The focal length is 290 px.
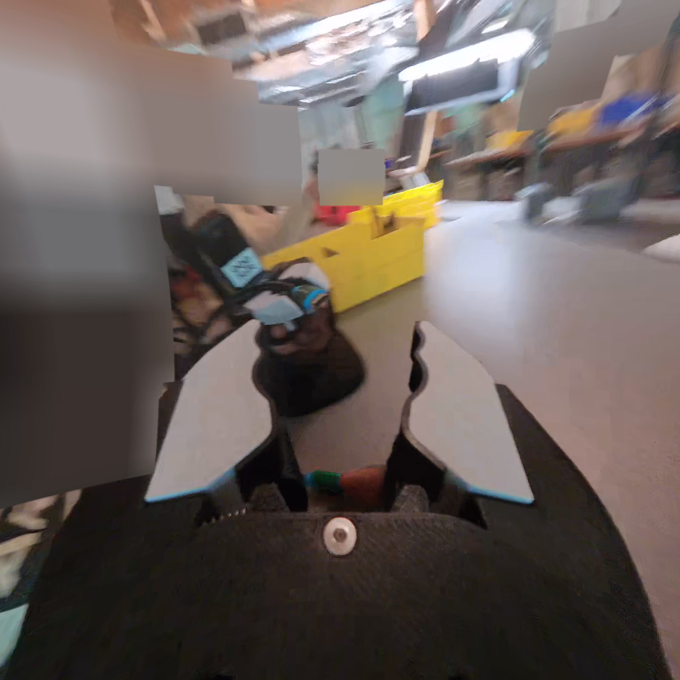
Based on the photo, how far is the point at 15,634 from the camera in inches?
5.48

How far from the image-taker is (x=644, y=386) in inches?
9.17

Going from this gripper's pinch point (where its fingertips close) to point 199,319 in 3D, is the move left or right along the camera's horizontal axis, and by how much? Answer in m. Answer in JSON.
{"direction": "left", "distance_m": 0.125}

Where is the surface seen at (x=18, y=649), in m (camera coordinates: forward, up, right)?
(0.041, -0.044, -0.046)

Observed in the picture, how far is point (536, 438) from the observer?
0.238ft

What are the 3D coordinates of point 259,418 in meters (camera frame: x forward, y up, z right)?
(0.077, -0.021, -0.022)

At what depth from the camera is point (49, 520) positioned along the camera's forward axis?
162mm

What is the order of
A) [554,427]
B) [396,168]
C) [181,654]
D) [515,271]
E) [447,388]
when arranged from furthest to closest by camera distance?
1. [396,168]
2. [515,271]
3. [554,427]
4. [447,388]
5. [181,654]

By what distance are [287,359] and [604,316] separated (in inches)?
14.50

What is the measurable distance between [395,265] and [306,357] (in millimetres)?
261

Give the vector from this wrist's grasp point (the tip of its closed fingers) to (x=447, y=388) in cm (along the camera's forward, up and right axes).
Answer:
(-5.7, -2.3, 3.3)

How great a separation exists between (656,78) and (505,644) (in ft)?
3.647

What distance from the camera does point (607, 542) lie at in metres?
0.053

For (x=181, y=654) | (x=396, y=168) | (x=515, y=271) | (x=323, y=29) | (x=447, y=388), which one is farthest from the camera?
(x=323, y=29)

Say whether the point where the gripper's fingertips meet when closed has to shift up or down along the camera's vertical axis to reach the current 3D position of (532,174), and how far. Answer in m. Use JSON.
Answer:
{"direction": "up", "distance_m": 0.448}

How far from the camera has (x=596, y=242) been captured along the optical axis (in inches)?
18.47

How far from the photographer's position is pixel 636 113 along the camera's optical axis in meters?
1.483

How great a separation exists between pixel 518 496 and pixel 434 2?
6506mm

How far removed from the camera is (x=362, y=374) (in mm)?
333

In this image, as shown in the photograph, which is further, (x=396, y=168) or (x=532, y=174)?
(x=396, y=168)

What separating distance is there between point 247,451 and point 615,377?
316 millimetres

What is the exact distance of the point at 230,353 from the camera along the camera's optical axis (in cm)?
10.2

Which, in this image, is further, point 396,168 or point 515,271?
point 396,168

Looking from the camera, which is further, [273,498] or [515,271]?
[515,271]

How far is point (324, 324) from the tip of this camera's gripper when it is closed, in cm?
21.1

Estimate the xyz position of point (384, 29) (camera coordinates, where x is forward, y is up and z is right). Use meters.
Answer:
(4.645, 5.060, 0.718)

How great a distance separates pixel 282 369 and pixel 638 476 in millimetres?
322
